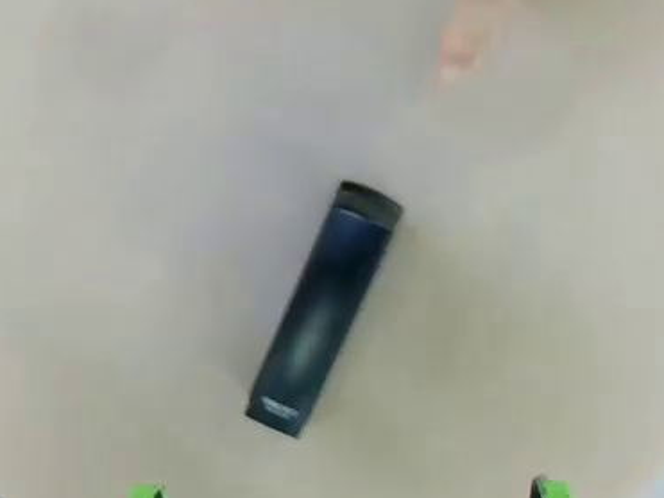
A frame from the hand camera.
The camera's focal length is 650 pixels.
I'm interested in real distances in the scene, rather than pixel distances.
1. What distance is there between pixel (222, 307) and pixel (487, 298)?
5.2 inches
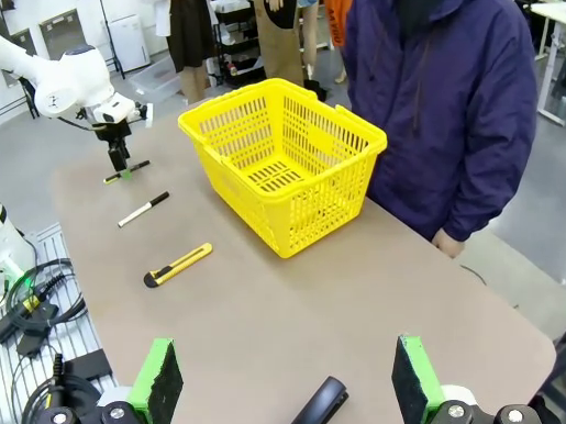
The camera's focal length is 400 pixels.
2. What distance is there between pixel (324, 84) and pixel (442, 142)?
108.4 inches
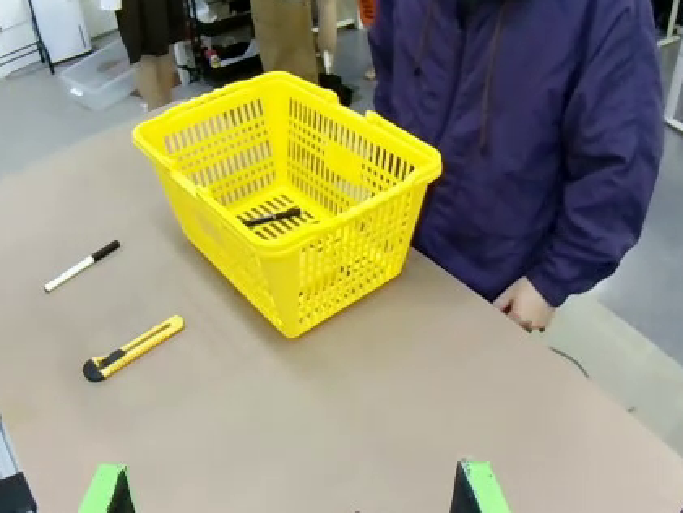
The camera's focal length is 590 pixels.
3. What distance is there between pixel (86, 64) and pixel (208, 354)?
131.8 inches
